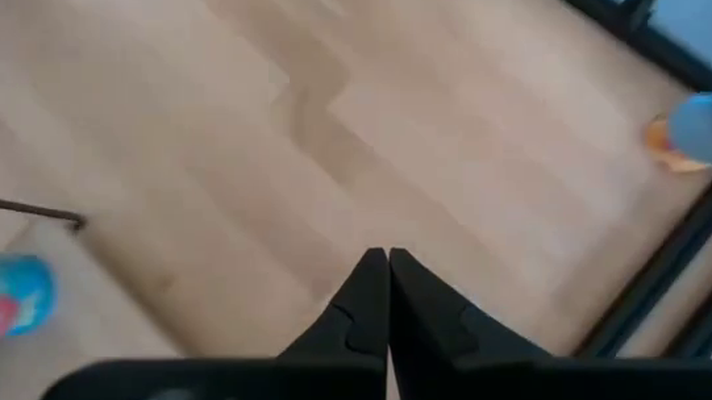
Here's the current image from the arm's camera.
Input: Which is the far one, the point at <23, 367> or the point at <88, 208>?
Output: the point at <88, 208>
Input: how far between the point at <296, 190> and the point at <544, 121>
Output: 246 mm
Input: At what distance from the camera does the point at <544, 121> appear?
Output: 408 mm
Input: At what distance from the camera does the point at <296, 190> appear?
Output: 411 mm
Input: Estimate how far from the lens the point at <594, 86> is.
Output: 411 mm
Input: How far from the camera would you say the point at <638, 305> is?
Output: 362 mm
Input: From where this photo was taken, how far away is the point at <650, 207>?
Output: 389 mm
